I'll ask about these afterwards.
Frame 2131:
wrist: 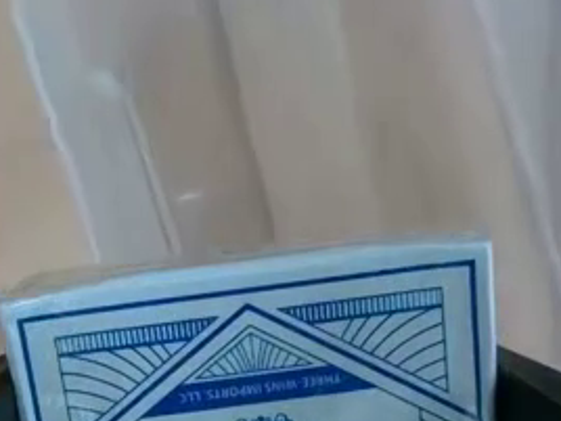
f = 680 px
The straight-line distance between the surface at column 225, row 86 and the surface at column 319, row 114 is 33 mm.
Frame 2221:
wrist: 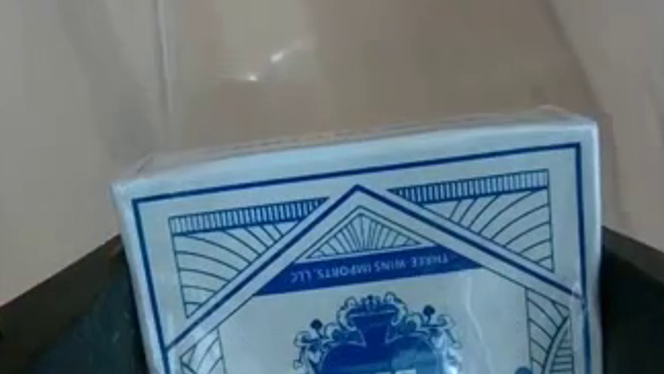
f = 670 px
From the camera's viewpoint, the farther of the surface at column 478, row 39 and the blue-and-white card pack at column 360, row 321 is the surface at column 478, row 39.
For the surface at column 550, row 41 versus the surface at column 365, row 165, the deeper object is the surface at column 550, row 41.
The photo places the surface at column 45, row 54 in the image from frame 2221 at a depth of 161 mm.
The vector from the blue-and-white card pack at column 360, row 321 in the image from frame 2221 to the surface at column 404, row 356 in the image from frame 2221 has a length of 9 mm.
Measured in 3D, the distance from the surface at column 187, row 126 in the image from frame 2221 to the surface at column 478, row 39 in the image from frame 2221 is 73 mm.
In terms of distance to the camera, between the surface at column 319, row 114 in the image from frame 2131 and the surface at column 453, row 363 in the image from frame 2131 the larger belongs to the surface at column 319, row 114 in the image from frame 2131.
